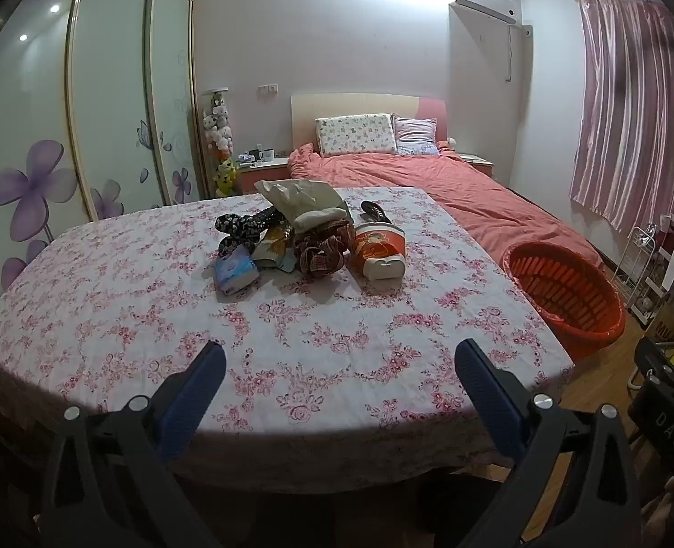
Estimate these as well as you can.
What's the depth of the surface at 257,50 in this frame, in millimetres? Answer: ~1777 mm
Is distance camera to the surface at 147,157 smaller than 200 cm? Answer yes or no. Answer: Yes
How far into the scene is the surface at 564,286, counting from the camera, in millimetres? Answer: ~465 mm
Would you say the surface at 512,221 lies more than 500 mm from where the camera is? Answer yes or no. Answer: Yes
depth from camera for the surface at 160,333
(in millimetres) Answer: ~282 mm
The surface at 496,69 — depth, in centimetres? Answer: ~205.3 cm
